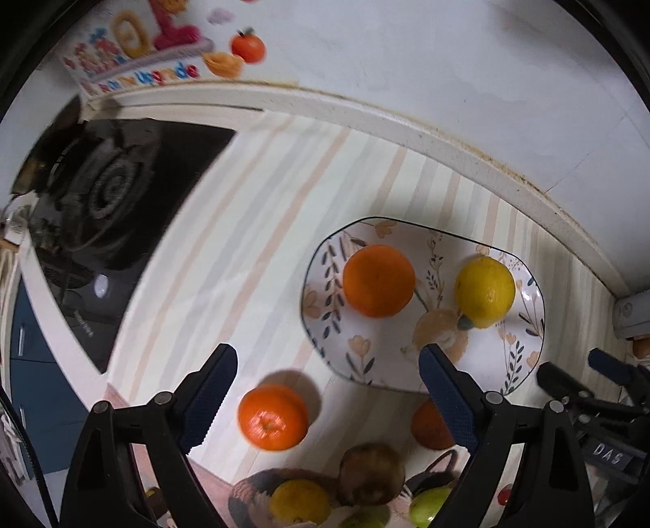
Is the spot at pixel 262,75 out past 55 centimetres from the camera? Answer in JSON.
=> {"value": false}
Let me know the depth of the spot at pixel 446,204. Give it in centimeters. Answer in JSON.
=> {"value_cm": 26.9}
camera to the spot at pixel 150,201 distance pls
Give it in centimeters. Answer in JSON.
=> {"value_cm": 27.7}
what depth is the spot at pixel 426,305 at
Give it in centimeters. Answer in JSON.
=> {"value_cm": 23.3}
